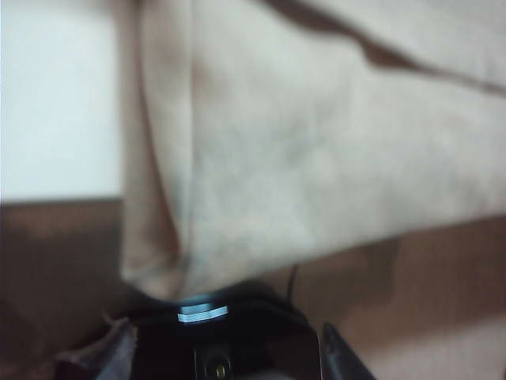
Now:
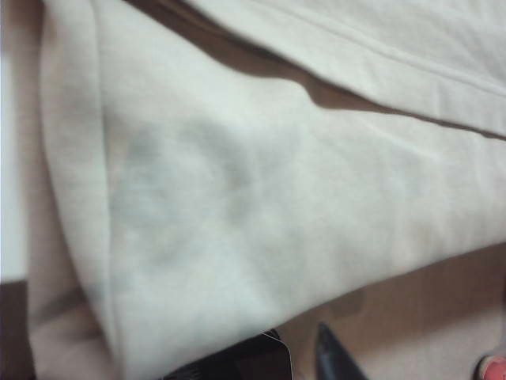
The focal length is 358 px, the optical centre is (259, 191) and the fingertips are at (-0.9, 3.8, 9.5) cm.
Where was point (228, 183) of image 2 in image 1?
[288, 129]
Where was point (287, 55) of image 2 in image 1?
[344, 20]
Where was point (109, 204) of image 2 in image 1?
[192, 134]
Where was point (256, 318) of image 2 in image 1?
[304, 248]
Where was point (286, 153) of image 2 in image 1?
[337, 110]
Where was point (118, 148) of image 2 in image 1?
[201, 90]
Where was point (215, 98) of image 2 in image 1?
[281, 56]
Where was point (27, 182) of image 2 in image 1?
[127, 118]
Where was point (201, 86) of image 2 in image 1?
[271, 45]
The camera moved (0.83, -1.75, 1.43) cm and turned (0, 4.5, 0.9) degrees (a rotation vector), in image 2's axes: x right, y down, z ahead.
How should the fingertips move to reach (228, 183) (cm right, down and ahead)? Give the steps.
In image 1: (288, 129)
Lens distortion: small
Corrected for the turn = (288, 129) rotated by (0, -4.5, -0.9) degrees = (259, 129)
Shift in y = 129 - 183 = -54 px
Pixels from centre = 129 - 191 = -62 px
Depth = (focal length * move down - pixels from centre * move ahead) / shift = (358 * (-1.75) - (-62) * 1.43) / (-54) = (-626.5 - (-88.66)) / (-54) = -537.84 / (-54) = 10.0 cm
Right of the camera = (x - centre x) * depth / focal length = (228 - 259) * 10.0 / 358 = -0.9 cm
Down from the camera = (y - centre y) * depth / focal length = (183 - 191) * 10.0 / 358 = -0.2 cm
Offset = (right, down, depth) - fingertips = (-0.9, -0.2, 10.0) - (-0.9, 3.8, 9.5) = (0.0, -4.0, 0.5) cm
Is that point where the fingertips would close? no
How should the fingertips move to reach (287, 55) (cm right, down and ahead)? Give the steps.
In image 1: (344, 20)
Lens distortion: small
Corrected for the turn = (344, 20) rotated by (0, -4.5, -0.9) degrees = (312, 21)
Shift in y = 21 - 55 = -34 px
Pixels from centre = 21 - 191 = -170 px
Depth = (focal length * move down - pixels from centre * move ahead) / shift = (358 * (-1.75) - (-170) * 1.43) / (-34) = (-626.5 - (-243.1)) / (-34) = -383.4 / (-34) = 11.3 cm
Right of the camera = (x - centre x) * depth / focal length = (287 - 259) * 11.3 / 358 = 0.9 cm
Down from the camera = (y - centre y) * depth / focal length = (55 - 191) * 11.3 / 358 = -4.3 cm
Offset = (right, down, depth) - fingertips = (0.9, -4.3, 11.3) - (-0.9, 3.8, 9.5) = (1.8, -8.1, 1.8) cm
Is that point where the fingertips would close? no
